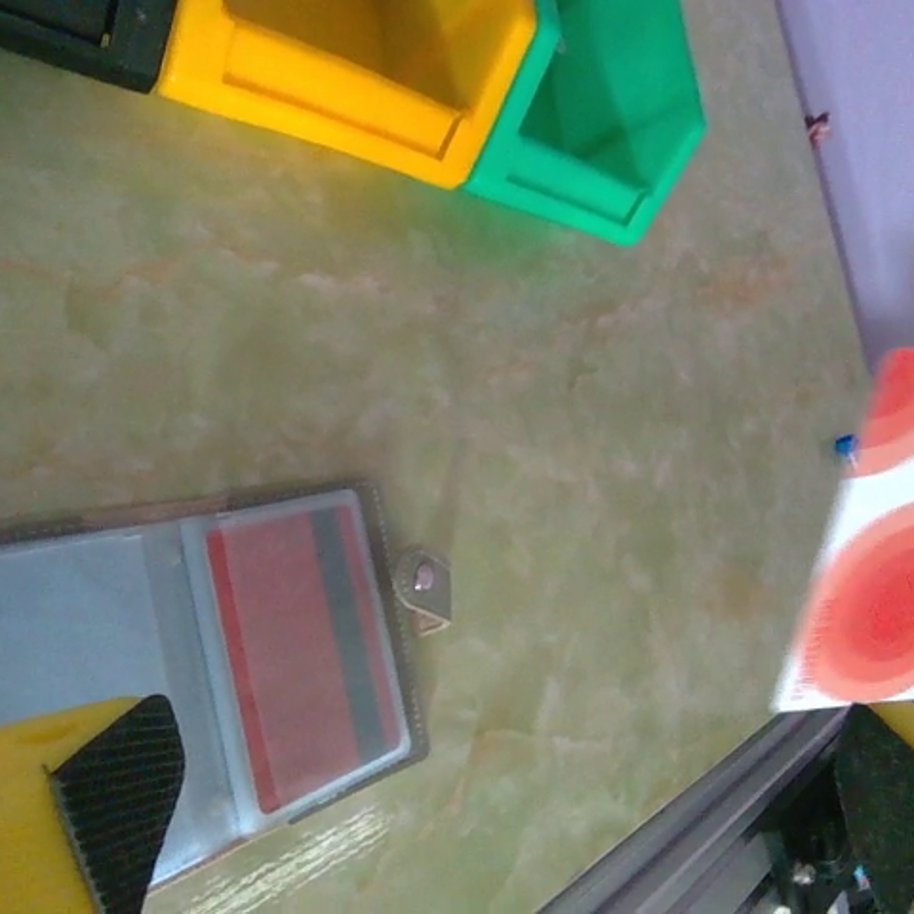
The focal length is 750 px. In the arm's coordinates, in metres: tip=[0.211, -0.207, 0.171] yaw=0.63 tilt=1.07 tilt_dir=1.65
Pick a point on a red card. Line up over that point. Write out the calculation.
Red card: pixel (299, 650)
Where the gripper would land: (109, 694)
Error right in the image ≈ 0.052 m
Error up in the image ≈ 0.015 m
Image right, in the arm's axes = (cos(yaw), sin(yaw)) = (cos(0.63), sin(0.63)) = (0.808, 0.589)
Image up, in the arm's axes = (-sin(yaw), cos(yaw)) = (-0.589, 0.808)
Move = error right × image right + error up × image up = 0.052 × (0.808, 0.589) + 0.015 × (-0.589, 0.808) = (0.033, 0.043) m
Goal = tip + move = (0.211, -0.207) + (0.033, 0.043) = (0.244, -0.164) m
Length of the move = √(0.033² + 0.043²) = 0.054 m
Lined up already (within 0.02 m)? 0.054 ≥ 0.02, so no
